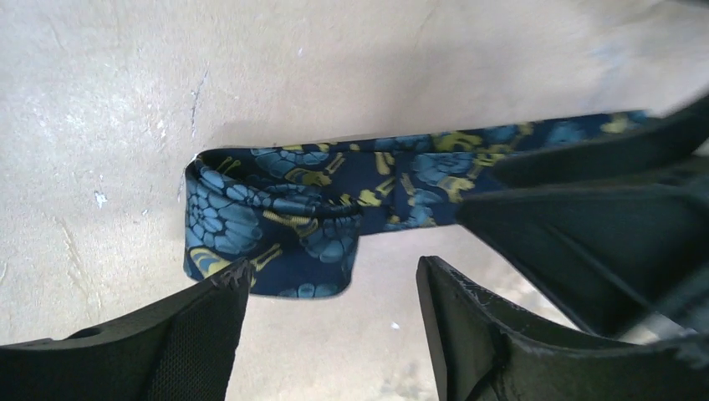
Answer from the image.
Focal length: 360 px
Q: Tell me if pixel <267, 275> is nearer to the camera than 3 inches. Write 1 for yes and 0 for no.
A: 0
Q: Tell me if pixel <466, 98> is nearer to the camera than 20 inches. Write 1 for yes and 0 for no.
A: 1
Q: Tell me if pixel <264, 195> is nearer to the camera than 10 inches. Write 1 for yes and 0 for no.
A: 1
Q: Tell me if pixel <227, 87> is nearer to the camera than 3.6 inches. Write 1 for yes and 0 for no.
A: 0
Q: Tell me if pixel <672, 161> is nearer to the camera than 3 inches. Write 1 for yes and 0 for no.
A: 0
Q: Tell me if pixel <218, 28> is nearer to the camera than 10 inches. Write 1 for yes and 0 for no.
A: 1
